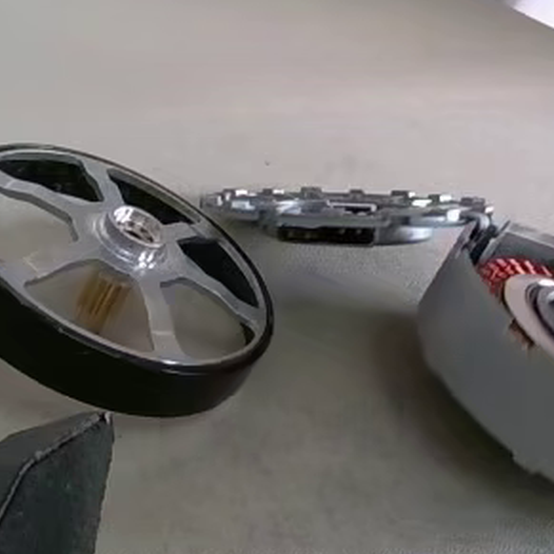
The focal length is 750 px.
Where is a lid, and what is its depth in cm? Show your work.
Pixel: (349, 216)
Endpoints: (217, 211), (489, 223)
Apparent size = √((489 − 217)² + (223 − 211)²) = 272 px
Actual size ≈ 8.6 cm
Depth = focal length × actual size ÷ apparent size = 750 × 8.6 ÷ 272 = 23.7 cm
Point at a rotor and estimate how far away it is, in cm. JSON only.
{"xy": [101, 278], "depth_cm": 18.7}
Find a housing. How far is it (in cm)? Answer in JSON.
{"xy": [509, 383], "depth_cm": 18.4}
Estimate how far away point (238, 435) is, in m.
0.182
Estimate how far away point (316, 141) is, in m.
0.336
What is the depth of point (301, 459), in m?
0.180
